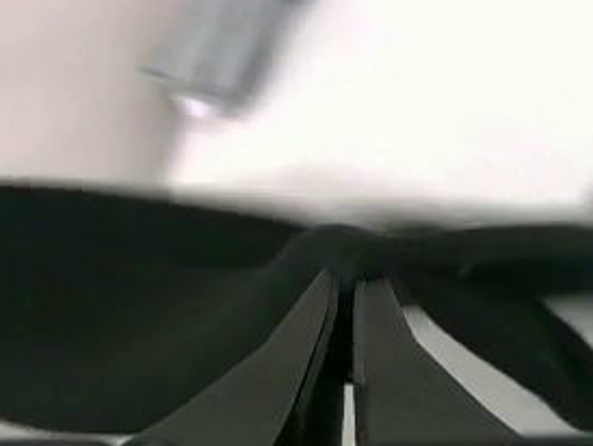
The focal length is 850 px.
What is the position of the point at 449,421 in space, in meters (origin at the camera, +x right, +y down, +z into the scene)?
(0.015, 0.019, 0.082)

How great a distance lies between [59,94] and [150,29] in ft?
0.457

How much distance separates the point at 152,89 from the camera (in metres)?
0.987

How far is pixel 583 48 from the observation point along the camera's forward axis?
518mm

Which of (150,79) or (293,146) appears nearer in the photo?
(293,146)

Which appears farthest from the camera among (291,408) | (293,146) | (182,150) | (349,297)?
(182,150)

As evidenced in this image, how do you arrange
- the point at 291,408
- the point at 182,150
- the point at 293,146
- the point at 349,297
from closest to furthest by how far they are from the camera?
1. the point at 291,408
2. the point at 349,297
3. the point at 293,146
4. the point at 182,150

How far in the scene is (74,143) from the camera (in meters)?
0.925

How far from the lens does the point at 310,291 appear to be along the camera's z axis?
13.3cm

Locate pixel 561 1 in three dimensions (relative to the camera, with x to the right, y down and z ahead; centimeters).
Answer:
(17.7, -14.8, 54.9)

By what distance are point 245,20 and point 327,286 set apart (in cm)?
73.4

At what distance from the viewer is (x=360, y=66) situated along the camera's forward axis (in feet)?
2.340

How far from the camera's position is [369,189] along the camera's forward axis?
64.0 centimetres

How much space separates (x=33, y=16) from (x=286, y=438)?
35.49 inches

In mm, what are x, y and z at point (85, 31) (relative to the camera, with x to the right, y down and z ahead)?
(-228, -209, 941)

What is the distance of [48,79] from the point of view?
91.2 cm

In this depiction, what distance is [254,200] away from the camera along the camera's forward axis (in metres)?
0.768

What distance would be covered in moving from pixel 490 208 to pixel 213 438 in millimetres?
470

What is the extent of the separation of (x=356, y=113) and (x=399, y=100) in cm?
5.1

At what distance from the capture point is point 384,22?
71.3cm

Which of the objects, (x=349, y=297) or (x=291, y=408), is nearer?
(x=291, y=408)

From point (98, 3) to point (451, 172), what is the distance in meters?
0.541
